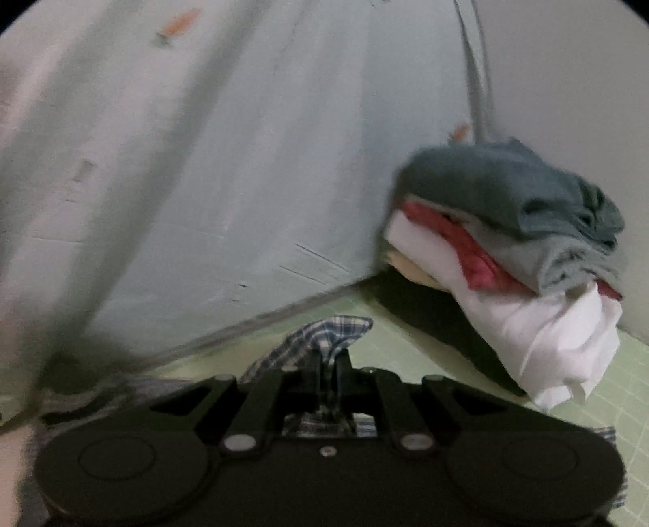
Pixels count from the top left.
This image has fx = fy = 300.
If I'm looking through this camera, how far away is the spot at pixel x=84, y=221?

26.2 centimetres or so.

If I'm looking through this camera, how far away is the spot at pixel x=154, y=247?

32.9 centimetres or so.

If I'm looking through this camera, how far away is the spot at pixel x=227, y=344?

43.8 centimetres or so.

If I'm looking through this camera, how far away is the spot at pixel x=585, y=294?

20.7 centimetres or so.

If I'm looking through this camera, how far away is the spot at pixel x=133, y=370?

38.8 centimetres or so.

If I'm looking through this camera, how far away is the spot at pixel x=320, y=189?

37.7 centimetres or so.

